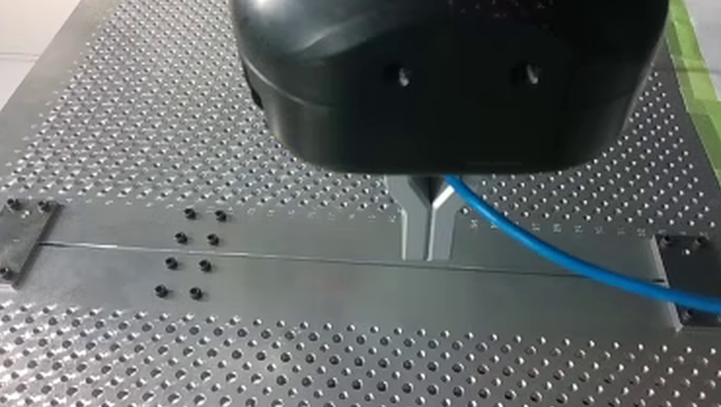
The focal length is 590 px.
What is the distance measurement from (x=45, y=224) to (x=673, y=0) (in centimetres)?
84.4

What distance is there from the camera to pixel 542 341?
0.487 m

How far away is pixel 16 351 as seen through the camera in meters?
0.487

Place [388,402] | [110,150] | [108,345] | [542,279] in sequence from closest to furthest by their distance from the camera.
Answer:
[388,402] → [108,345] → [542,279] → [110,150]

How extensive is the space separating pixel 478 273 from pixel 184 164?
0.325 m

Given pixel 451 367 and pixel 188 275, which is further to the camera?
pixel 188 275

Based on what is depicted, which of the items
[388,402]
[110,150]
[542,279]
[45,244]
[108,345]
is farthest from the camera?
[110,150]

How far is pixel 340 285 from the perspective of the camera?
0.525 m

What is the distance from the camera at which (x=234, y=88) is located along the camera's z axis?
0.715m

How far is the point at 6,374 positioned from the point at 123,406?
103 mm

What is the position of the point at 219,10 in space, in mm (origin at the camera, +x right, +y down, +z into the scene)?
(-192, -263, 829)

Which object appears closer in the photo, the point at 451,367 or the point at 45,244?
the point at 451,367

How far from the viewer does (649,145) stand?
642 millimetres

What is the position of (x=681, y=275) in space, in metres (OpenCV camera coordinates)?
(0.288, 0.065, 0.522)

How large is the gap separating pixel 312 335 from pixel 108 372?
0.535 ft

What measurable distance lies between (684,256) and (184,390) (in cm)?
45.3

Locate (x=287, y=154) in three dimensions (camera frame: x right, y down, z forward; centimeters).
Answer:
(-7.8, -5.2, 64.2)

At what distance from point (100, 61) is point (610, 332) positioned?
657 millimetres

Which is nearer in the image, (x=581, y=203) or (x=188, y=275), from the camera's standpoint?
(x=188, y=275)

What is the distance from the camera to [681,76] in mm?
724

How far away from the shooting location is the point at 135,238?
0.564 metres

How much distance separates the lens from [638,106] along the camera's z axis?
686mm

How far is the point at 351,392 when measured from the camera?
1.502ft
